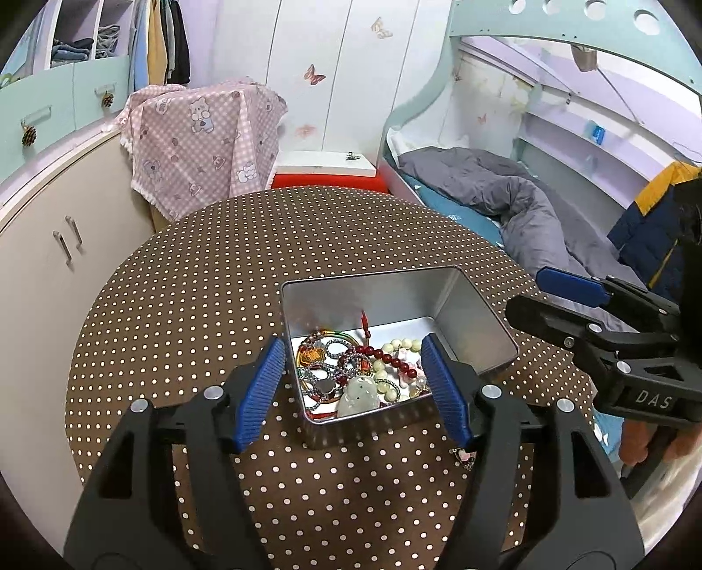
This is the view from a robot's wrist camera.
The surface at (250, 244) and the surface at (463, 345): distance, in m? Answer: About 0.245 m
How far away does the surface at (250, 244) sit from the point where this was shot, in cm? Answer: About 29.5 cm
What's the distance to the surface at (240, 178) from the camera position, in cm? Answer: About 82.0 cm
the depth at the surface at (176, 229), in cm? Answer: About 29.3 cm
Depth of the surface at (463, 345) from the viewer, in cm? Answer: About 20.8 cm
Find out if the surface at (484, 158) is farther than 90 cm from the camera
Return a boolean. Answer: True
